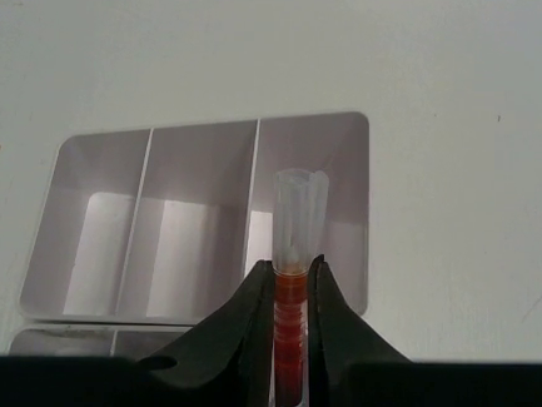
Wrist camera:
Please compare pixel (x=448, y=10) and pixel (x=222, y=168) and say which is nearer to the camera.

Pixel (x=222, y=168).

What's the depth of pixel (x=173, y=90) in this frame? Report lengths in cm.

36 centimetres.

Guess how far pixel (x=217, y=179) is from the lens. Report lengths in cm.

29 centimetres.

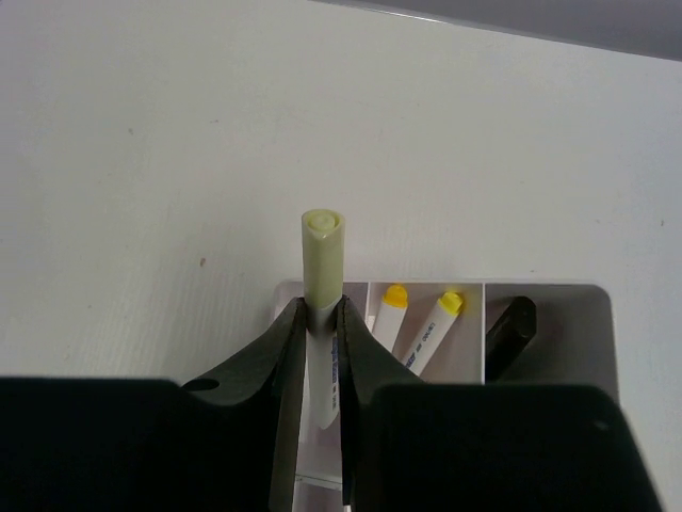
Please compare pixel (x=569, y=317) and pixel (x=351, y=233) and say which is nearer to the camera.

Pixel (x=569, y=317).

What's the depth of pixel (x=282, y=85) in this frame? Report lengths in cm.

34 centimetres.

Guess how far pixel (x=489, y=262) is from the lens. Report lengths in cm.

32 centimetres.

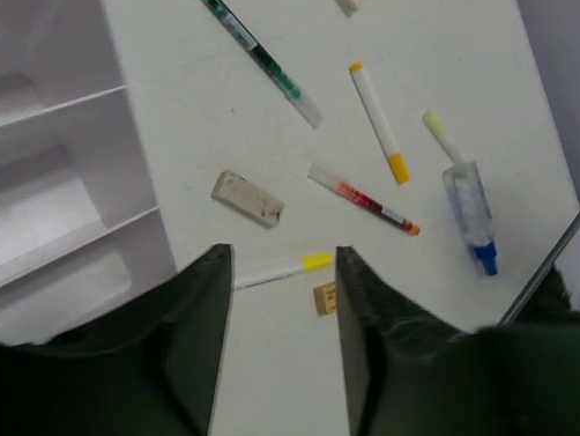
Please compare pixel (x=481, y=63) and pixel (x=530, y=34) and say which is nearer to the camera.

Pixel (x=481, y=63).

What's the depth of pixel (x=251, y=431) in this frame? Report lengths in cm.

33 centimetres.

Guess how far pixel (x=212, y=110) is from the lens. Report lengths in cm.

33 centimetres.

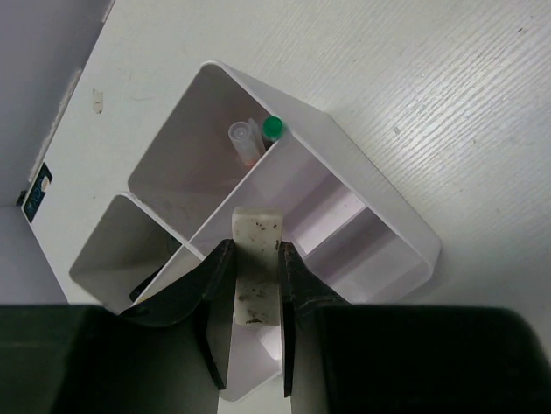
Please compare pixel (x=339, y=189) and pixel (x=222, y=23) and say which is nearer to the camera.

Pixel (x=339, y=189).

What's the depth of pixel (x=106, y=130) in this frame? Report lengths in cm.

43 centimetres.

Guess how far pixel (x=318, y=250) is from the lens. Report lengths in cm.

19 centimetres.

